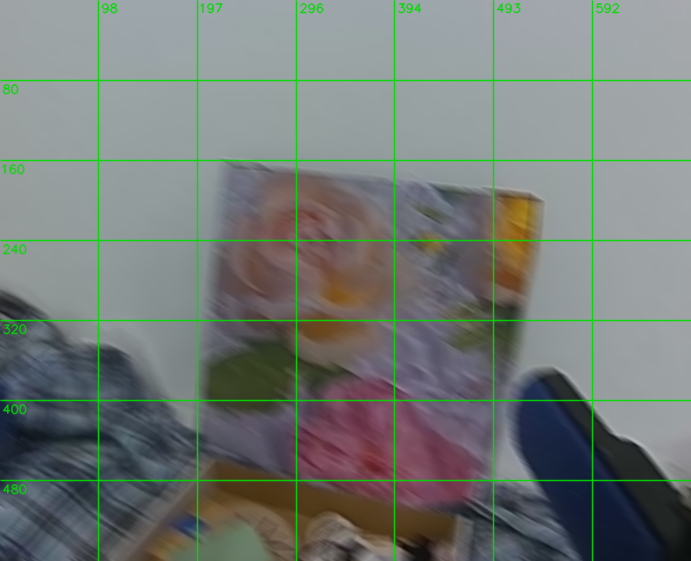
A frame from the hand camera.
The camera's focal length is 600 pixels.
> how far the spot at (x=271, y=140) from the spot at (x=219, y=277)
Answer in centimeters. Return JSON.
{"estimate_cm": 14.3}
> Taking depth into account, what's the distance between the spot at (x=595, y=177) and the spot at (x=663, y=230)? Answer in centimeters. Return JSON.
{"estimate_cm": 8.2}
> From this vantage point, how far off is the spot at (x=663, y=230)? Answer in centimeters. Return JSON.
{"estimate_cm": 48.2}
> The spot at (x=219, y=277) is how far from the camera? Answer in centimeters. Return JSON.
{"estimate_cm": 58.1}
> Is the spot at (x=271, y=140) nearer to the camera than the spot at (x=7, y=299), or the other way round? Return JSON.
{"estimate": "spot at (x=271, y=140)"}
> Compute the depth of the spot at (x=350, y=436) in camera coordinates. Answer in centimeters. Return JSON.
{"estimate_cm": 55.0}
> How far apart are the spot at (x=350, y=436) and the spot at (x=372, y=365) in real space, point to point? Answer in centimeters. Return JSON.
{"estimate_cm": 7.3}
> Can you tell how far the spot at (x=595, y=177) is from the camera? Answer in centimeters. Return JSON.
{"estimate_cm": 48.6}
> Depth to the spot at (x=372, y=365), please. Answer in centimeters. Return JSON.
{"estimate_cm": 53.6}
